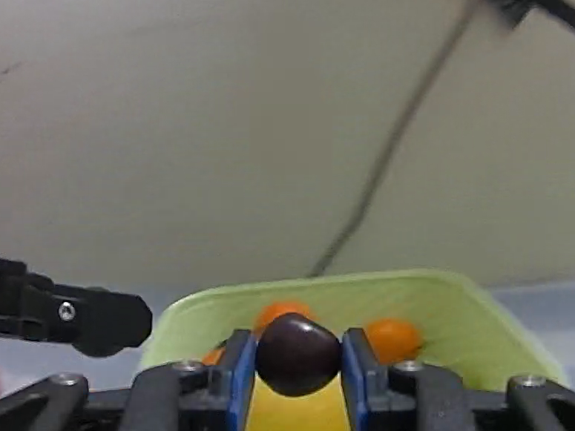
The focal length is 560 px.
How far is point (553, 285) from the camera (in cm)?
41.7
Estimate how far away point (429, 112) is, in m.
0.42
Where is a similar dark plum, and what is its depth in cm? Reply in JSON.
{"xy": [296, 356], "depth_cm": 13.7}
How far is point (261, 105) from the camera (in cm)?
44.7
